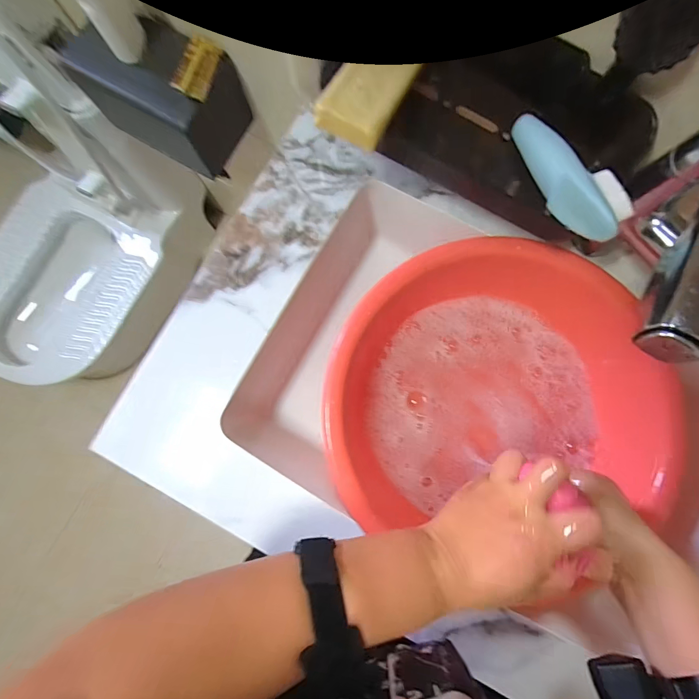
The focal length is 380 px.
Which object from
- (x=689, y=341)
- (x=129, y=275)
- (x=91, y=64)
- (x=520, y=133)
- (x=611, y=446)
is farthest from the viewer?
(x=129, y=275)

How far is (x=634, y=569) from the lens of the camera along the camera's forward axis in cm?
27.6

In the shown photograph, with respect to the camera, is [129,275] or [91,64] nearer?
[91,64]

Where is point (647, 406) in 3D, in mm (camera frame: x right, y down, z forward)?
(316, 60, 391)

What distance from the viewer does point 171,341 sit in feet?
1.33

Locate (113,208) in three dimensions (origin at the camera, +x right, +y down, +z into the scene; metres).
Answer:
(-0.591, -0.354, 0.983)

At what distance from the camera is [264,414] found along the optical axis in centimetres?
48.6

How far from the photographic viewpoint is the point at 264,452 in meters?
0.48

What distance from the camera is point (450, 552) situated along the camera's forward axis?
0.26 m

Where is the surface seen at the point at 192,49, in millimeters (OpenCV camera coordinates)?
(-201, -386, 503)

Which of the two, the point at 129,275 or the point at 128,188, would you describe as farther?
the point at 129,275

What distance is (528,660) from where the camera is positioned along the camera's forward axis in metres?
0.36

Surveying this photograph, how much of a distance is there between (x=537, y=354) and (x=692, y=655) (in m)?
0.30

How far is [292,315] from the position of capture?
49.2cm

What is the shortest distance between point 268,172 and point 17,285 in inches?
40.70

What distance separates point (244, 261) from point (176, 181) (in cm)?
74.9

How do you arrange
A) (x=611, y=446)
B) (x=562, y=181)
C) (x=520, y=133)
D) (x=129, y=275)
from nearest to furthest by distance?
1. (x=562, y=181)
2. (x=520, y=133)
3. (x=611, y=446)
4. (x=129, y=275)

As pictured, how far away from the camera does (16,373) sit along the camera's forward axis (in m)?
1.01

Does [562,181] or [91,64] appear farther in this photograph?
[91,64]

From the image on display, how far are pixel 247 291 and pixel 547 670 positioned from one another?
1.550 ft

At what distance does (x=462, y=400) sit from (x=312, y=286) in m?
0.24

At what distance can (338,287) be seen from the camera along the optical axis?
517 mm

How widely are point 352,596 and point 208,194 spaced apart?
1.12 meters
